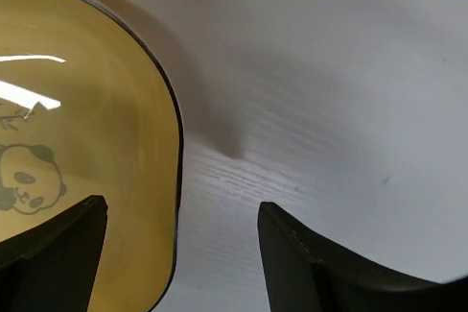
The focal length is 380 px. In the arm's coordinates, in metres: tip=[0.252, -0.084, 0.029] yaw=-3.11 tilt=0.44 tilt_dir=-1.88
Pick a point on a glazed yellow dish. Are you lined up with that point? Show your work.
Glazed yellow dish: at (32, 108)
Going straight down, the gripper lands at: (174, 181)
Gap right in the picture ≈ -0.054 m
Gap up in the picture ≈ 0.037 m
Picture right, in the arm's axes = (cos(yaw), sin(yaw)) = (cos(-3.11), sin(-3.11)) = (-1.000, -0.032)
Picture up, in the arm's axes = (-sin(yaw), cos(yaw)) = (0.032, -1.000)
Move = gap right · picture right + gap up · picture up = -0.054 · (-1.000, -0.032) + 0.037 · (0.032, -1.000) = (0.055, -0.035) m
New position = tip + move = (0.252, -0.084) + (0.055, -0.035) = (0.307, -0.119) m
Length of the move = √(0.055² + (-0.035)²) = 0.065 m
Lined up (within 0.02 m)? 0.065 ≥ 0.02, so no
